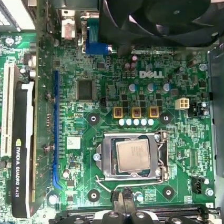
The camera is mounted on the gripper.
1. Report the depth difference of the spot at (218, 133) with respect to the spot at (208, 11). In inches, please. Answer in a sentence.
Depth difference is 2.8 inches.
2. depth from camera for the cpu located at (133, 156)
In inches, please. Answer in a sentence.
I'd estimate 8.1 inches.
3. From this vantage point, how far off is the green motherboard located at (100, 136)? In inches, please. Tell me briefly.
8.2 inches, roughly.
4. Which of these is closer to the viewer: the spot at (161, 130) or the spot at (120, 201)? Tell me briefly.
Closer: the spot at (120, 201)
5. Find the depth of the spot at (150, 133). In inches, please. Tell me briefly.
8.3 inches or so.
